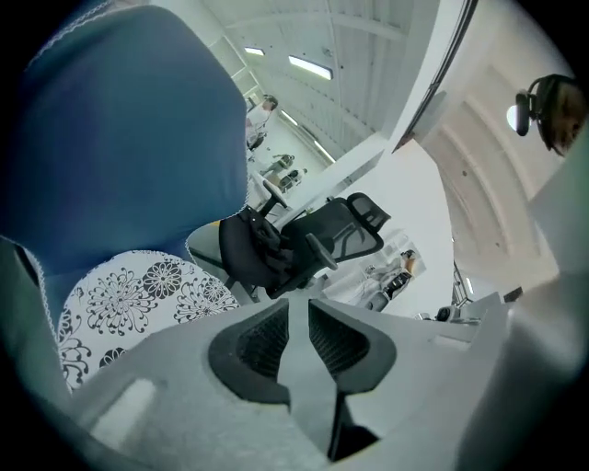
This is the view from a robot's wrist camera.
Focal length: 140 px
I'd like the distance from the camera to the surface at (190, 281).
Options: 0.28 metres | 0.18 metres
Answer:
0.28 metres
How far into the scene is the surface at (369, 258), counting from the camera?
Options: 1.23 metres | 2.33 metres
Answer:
2.33 metres
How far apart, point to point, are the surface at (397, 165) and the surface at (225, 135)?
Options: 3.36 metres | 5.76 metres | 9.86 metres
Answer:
3.36 metres
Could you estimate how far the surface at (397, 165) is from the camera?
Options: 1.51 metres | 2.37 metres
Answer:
2.37 metres
